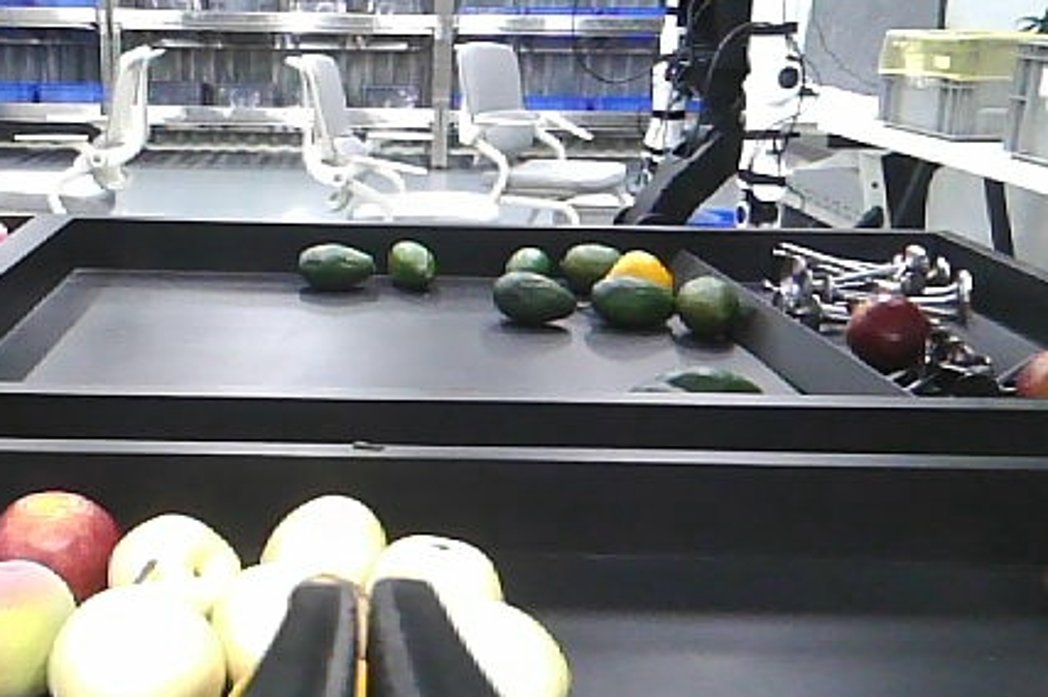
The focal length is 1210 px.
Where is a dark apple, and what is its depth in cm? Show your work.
Location: (887, 330)
Edges: (860, 303), (917, 360)
Span in pixels = sqrt((917 - 860)**2 + (360 - 303)**2) = 81 px
Physical span ~ 7.7 cm
Distance from the camera = focal length * physical span / span in pixels = 1210 * 7.7 / 81 = 115.0 cm
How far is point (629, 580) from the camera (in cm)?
78.6
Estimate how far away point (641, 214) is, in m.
2.414
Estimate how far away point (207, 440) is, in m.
0.906
